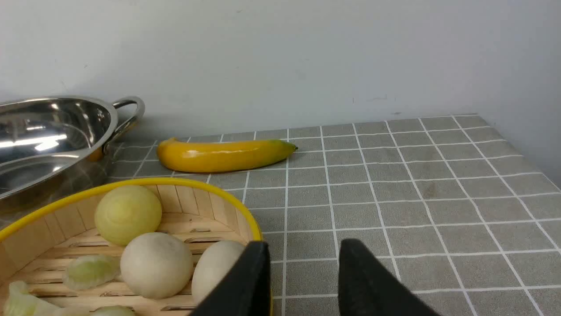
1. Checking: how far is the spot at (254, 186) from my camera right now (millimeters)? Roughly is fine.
463
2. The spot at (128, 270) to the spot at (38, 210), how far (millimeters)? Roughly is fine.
125
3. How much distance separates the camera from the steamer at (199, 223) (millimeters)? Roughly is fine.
395
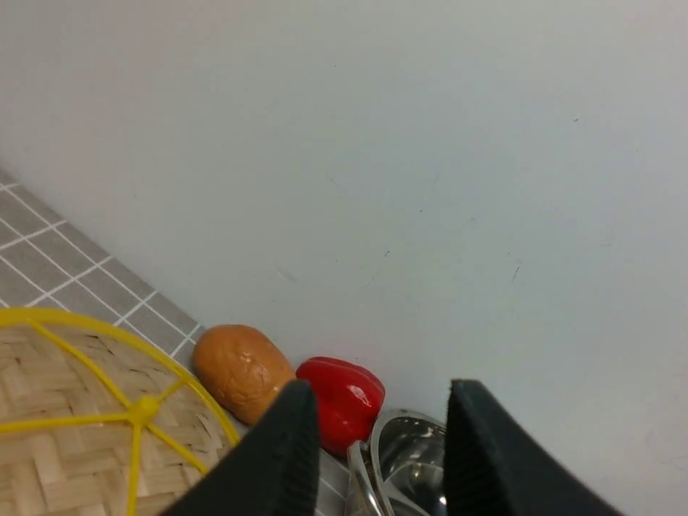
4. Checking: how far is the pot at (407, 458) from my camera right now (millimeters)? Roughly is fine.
550
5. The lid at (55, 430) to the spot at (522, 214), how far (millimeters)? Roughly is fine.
377
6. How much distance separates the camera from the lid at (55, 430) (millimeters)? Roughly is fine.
340
